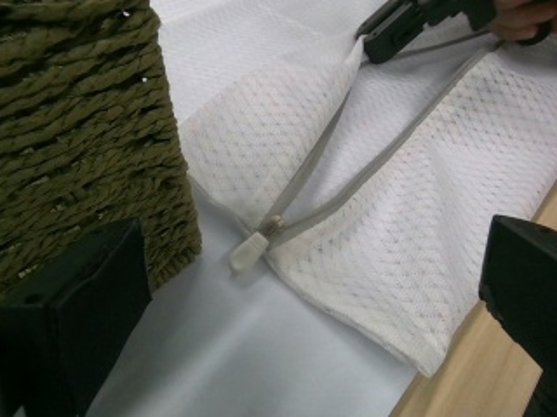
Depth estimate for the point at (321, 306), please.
16.3 cm
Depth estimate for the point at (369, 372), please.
14.9 cm
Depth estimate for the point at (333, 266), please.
17.5 cm
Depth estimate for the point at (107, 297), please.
7.0 cm
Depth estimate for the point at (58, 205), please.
10.1 cm
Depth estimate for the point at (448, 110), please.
24.6 cm
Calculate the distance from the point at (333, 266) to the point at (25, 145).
13.0 cm
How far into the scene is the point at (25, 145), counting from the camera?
8.0 cm
